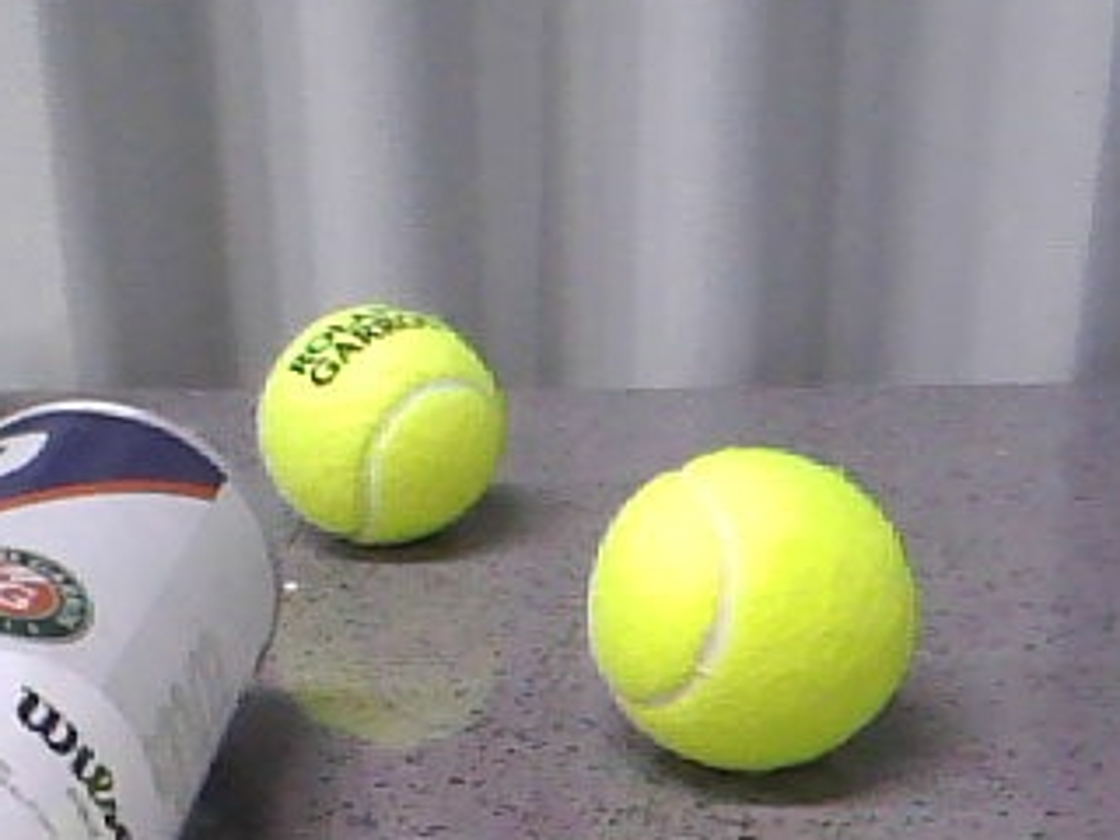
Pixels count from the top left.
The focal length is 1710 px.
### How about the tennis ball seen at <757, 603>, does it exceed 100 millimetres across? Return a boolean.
false

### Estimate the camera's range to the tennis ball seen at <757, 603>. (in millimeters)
315

